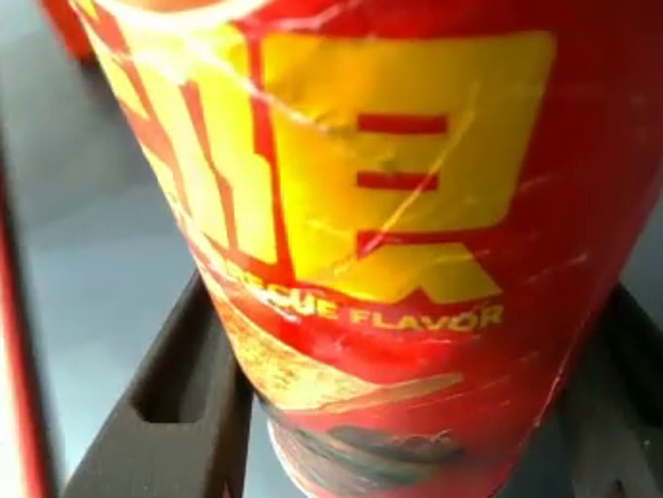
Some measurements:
Between point column 50, row 339 and point column 102, row 110, the one closer to the camera is point column 50, row 339.
From the camera's viewpoint, the closer of point column 6, row 145 and point column 93, row 306 is point column 93, row 306.
Depth comparison of point column 533, row 485 and point column 49, row 343: the farther is point column 49, row 343.
The range from the camera to point column 98, row 193 is 272 mm.
The straight-line distance between point column 98, row 193 and point column 93, row 306 is 56 mm.
